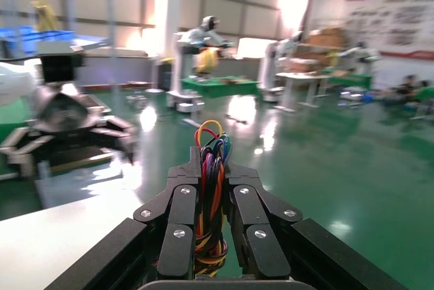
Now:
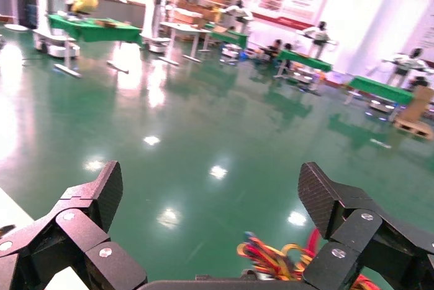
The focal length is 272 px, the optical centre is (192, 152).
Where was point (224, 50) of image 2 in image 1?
[343, 94]
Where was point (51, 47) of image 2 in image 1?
[180, 104]
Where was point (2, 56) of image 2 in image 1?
[143, 115]
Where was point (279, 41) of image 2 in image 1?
[411, 77]
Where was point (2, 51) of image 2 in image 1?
[143, 110]
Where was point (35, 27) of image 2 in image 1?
[169, 89]
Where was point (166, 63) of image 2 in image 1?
[280, 112]
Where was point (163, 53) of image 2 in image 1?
[277, 102]
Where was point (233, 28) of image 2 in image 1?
[353, 70]
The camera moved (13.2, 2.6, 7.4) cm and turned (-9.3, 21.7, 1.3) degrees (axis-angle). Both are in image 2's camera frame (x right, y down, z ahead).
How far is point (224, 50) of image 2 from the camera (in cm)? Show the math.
Same point in image 1: (343, 94)
Lens distortion: small
With the camera's turn undone = (343, 94) rotated by (9.3, -21.7, -1.3) degrees = (229, 53)
Shift in x = 229 − 224 = 5 px, too small to triangulate
Depth by eye ≈ 508.3 cm
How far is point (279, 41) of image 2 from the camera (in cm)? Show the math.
Same point in image 1: (411, 77)
Lens distortion: small
With the camera's turn undone = (411, 77) rotated by (9.3, -21.7, -1.3) degrees = (281, 43)
Shift in x = 281 − 279 = 2 px, too small to triangulate
Depth by eye ≈ 526.3 cm
